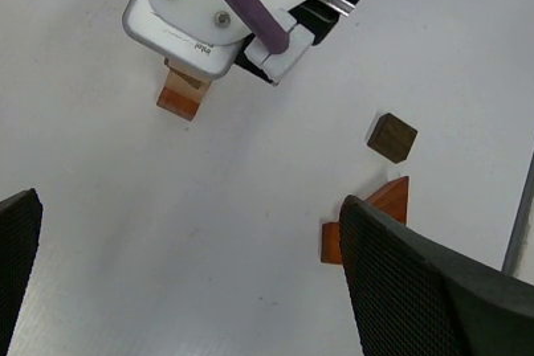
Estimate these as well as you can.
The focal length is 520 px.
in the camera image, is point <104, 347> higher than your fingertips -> no
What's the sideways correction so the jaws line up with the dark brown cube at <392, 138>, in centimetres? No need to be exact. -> right: 15 cm
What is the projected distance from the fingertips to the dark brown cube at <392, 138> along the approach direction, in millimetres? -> 187 mm
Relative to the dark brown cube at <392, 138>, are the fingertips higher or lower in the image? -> lower
